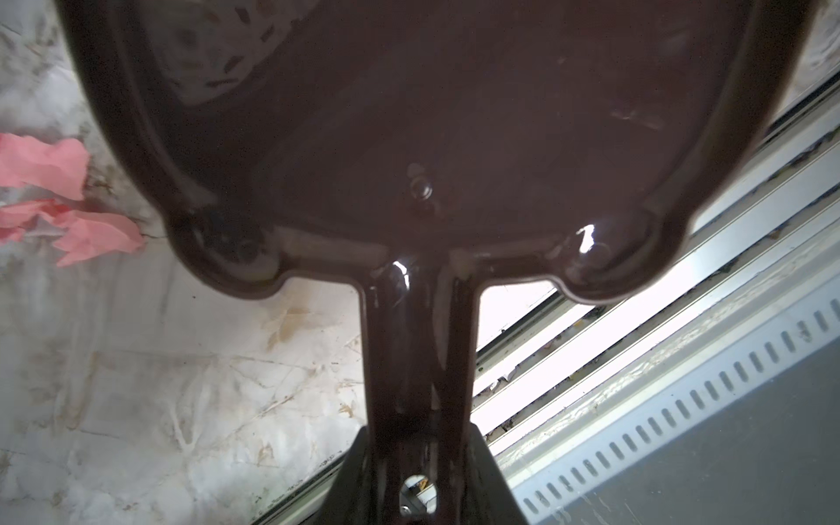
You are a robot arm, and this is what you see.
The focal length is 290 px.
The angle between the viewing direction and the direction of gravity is 10°.
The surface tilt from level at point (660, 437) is 0°.
